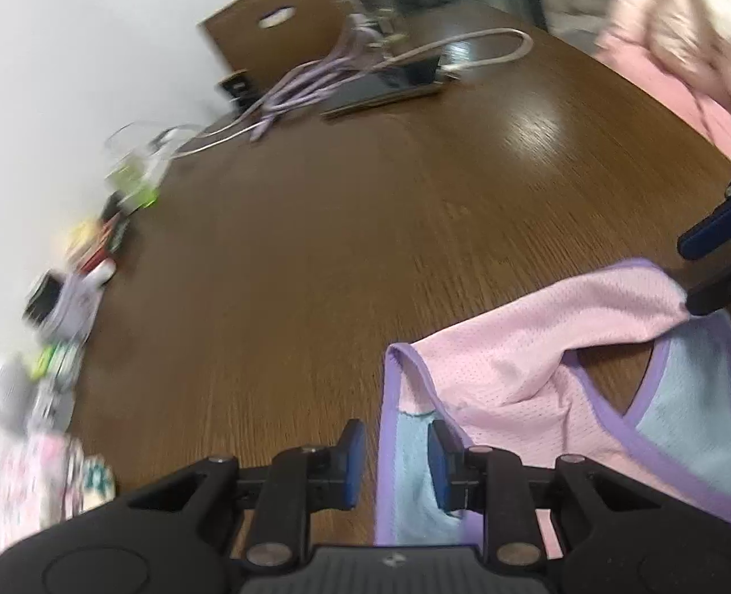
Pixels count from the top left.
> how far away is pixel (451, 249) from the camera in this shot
29.5 centimetres
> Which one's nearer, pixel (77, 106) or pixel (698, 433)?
pixel (698, 433)
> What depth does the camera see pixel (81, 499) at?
26.9 centimetres
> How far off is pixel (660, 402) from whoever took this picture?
16.4 centimetres
